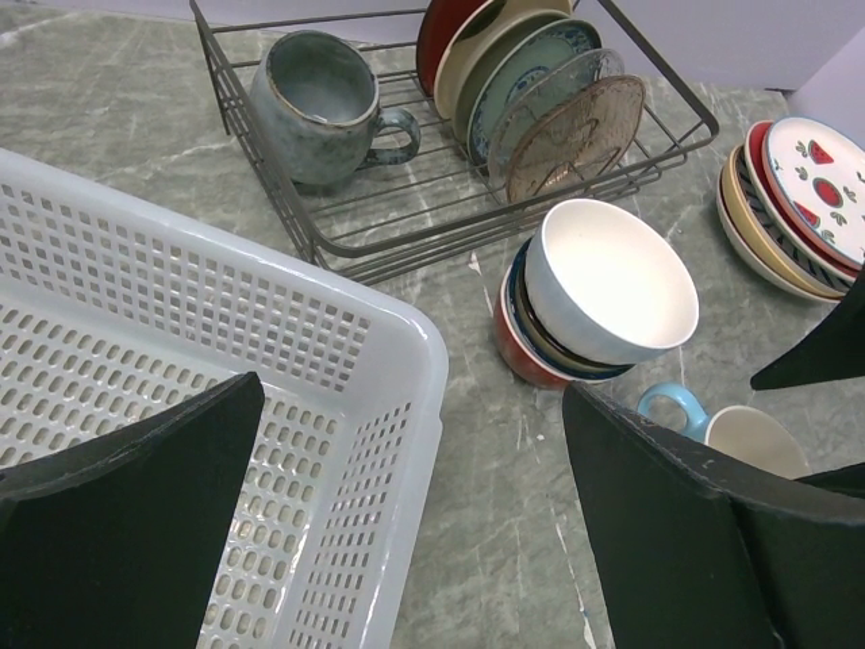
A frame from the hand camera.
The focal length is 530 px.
### Holding the gripper still, which way must the mug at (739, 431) be shifted, right or left as the camera sees it, to end up at the gripper?
left

### Which direction, left or right, do you sweep the mug to get it closer to the gripper, as the camera sees it?
left

### With col = int(2 * x / width), which index would the bowl at (611, 290) get, column 1 or column 0?
column 1

